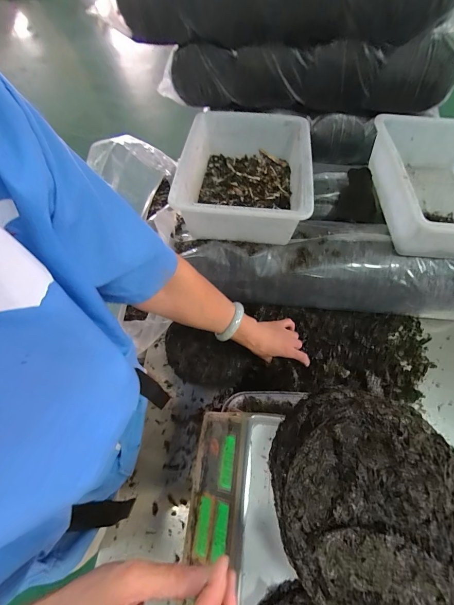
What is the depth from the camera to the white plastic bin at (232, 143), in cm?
57.1
